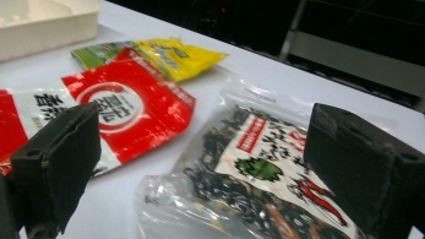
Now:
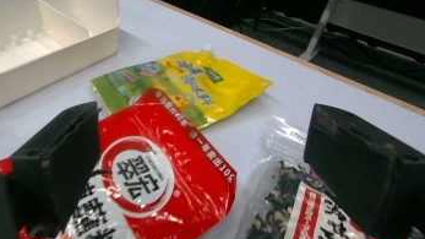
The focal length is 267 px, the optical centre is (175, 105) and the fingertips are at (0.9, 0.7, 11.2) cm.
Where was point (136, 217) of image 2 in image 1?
[108, 133]
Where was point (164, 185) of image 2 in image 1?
[134, 112]
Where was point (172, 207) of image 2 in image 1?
[139, 125]
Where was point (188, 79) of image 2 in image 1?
[158, 51]
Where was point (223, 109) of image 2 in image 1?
[187, 72]
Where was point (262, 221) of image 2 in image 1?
[217, 130]
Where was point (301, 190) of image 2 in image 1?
[251, 117]
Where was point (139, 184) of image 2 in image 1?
[112, 113]
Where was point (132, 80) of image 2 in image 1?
[109, 49]
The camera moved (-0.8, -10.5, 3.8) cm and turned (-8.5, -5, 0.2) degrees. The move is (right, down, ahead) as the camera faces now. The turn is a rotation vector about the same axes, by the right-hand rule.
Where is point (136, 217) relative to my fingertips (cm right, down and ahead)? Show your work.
In image 1: (108, 133)
Lens distortion: small
Without the rotation = (108, 133) rotated by (8.5, 5, -0.2) degrees = (133, 93)
Disparity in y = 93 - 217 = -124 px
Pixels from centre = 93 - 105 = -12 px
Depth = (focal length × move down - pixels from centre × move ahead) / disparity = (267 × (-10.5) - (-12) × 3.8) / (-124) = (-2803.5 - (-45.6)) / (-124) = -2757.9 / (-124) = 22.2 cm
Right of the camera = (x - centre x) × depth / focal length = (136 - 175) × 22.2 / 267 = -3.2 cm
Down from the camera = (y - centre y) × depth / focal length = (217 - 105) × 22.2 / 267 = 9.3 cm
Offset = (right, down, depth) - fingertips = (-3.2, 9.3, 22.2) - (0.9, 0.7, 11.2) = (-4.1, 8.6, 11.0) cm
Between the fingers? no
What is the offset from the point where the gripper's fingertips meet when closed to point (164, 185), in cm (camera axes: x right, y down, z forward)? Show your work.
In image 1: (134, 112)
Lens distortion: small
Without the rotation = (134, 112) rotated by (8.5, 5, -0.2) degrees = (157, 72)
Disparity in y = 72 - 185 = -113 px
Pixels from centre = 72 - 105 = -33 px
Depth = (focal length × move down - pixels from centre × move ahead) / disparity = (267 × (-10.5) - (-33) × 3.8) / (-113) = (-2803.5 - (-125.4)) / (-113) = -2678.1 / (-113) = 23.7 cm
Right of the camera = (x - centre x) × depth / focal length = (164 - 175) × 23.7 / 267 = -1.0 cm
Down from the camera = (y - centre y) × depth / focal length = (185 - 105) × 23.7 / 267 = 7.1 cm
Offset = (right, down, depth) - fingertips = (-1.0, 7.1, 23.7) - (0.9, 0.7, 11.2) = (-1.9, 6.4, 12.5) cm
Between the fingers? no
